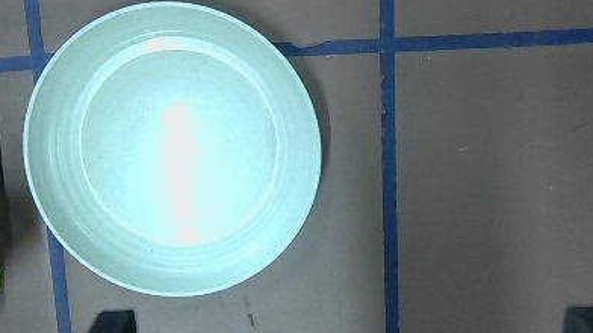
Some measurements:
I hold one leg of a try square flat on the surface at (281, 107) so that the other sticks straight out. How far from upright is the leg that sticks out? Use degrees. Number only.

23

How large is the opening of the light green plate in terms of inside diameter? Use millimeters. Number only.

186

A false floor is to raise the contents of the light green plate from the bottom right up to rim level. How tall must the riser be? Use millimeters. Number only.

19

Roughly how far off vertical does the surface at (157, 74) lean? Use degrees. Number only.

87

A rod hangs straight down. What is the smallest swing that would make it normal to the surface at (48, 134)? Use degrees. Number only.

30

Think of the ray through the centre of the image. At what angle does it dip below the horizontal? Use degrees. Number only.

79

